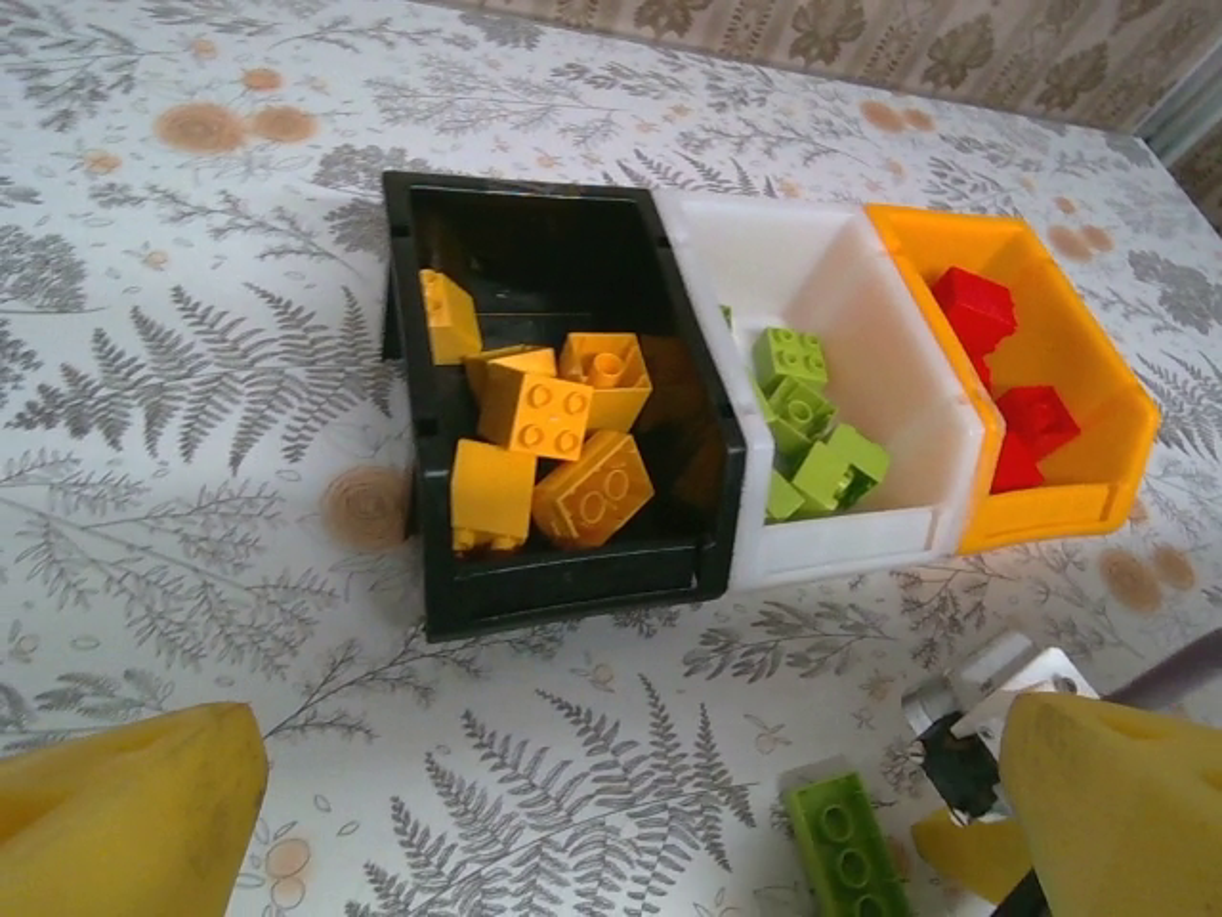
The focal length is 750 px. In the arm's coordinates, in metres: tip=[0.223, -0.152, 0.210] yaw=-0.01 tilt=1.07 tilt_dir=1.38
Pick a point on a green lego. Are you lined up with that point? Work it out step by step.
Green lego: pixel (846, 858)
Going straight down, the gripper lands at: (449, 869)
Gap right in the picture ≈ 0.148 m
Gap up in the picture ≈ 0.005 m
Picture right, in the arm's axes = (cos(yaw), sin(yaw)) = (cos(-0.01), sin(-0.01)) = (1.000, -0.010)
Picture up, in the arm's axes = (-sin(yaw), cos(yaw)) = (0.010, 1.000)
Move = gap right × picture right + gap up × picture up = 0.148 × (1.000, -0.010) + 0.005 × (0.010, 1.000) = (0.148, 0.004) m
New position = tip + move = (0.223, -0.152) + (0.148, 0.004) = (0.371, -0.148) m
Distance to move = √(0.148² + 0.004²) = 0.148 m
Lined up (within 0.02 m)? 0.148 ≥ 0.02, so no
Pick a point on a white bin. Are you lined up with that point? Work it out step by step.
White bin: pixel (799, 266)
Going straight down, the gripper lands at: (449, 869)
Gap right in the picture ≈ 0.145 m
Gap up in the picture ≈ 0.284 m
Picture right, in the arm's axes = (cos(yaw), sin(yaw)) = (cos(-0.01), sin(-0.01)) = (1.000, -0.010)
Picture up, in the arm's axes = (-sin(yaw), cos(yaw)) = (0.010, 1.000)
Move = gap right × picture right + gap up × picture up = 0.145 × (1.000, -0.010) + 0.284 × (0.010, 1.000) = (0.148, 0.283) m
New position = tip + move = (0.223, -0.152) + (0.148, 0.283) = (0.371, 0.131) m
Distance to move = √(0.148² + 0.283²) = 0.319 m
Lined up (within 0.02 m)? 0.319 ≥ 0.02, so no
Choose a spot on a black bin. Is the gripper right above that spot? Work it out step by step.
Black bin: pixel (554, 258)
Going straight down, the gripper lands at: (449, 869)
Gap right in the picture ≈ 0.014 m
Gap up in the picture ≈ 0.249 m
Picture right, in the arm's axes = (cos(yaw), sin(yaw)) = (cos(-0.01), sin(-0.01)) = (1.000, -0.010)
Picture up, in the arm's axes = (-sin(yaw), cos(yaw)) = (0.010, 1.000)
Move = gap right × picture right + gap up × picture up = 0.014 × (1.000, -0.010) + 0.249 × (0.010, 1.000) = (0.016, 0.249) m
New position = tip + move = (0.223, -0.152) + (0.016, 0.249) = (0.239, 0.097) m
Distance to move = √(0.016² + 0.249²) = 0.250 m
Lined up (within 0.02 m)? 0.250 ≥ 0.02, so no
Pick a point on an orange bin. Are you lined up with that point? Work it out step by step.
Orange bin: pixel (1058, 348)
Going straight down, the gripper lands at: (449, 869)
Gap right in the picture ≈ 0.295 m
Gap up in the picture ≈ 0.255 m
Picture right, in the arm's axes = (cos(yaw), sin(yaw)) = (cos(-0.01), sin(-0.01)) = (1.000, -0.010)
Picture up, in the arm's axes = (-sin(yaw), cos(yaw)) = (0.010, 1.000)
Move = gap right × picture right + gap up × picture up = 0.295 × (1.000, -0.010) + 0.255 × (0.010, 1.000) = (0.298, 0.252) m
New position = tip + move = (0.223, -0.152) + (0.298, 0.252) = (0.521, 0.100) m
Distance to move = √(0.298² + 0.252²) = 0.390 m
Lined up (within 0.02 m)? 0.390 ≥ 0.02, so no
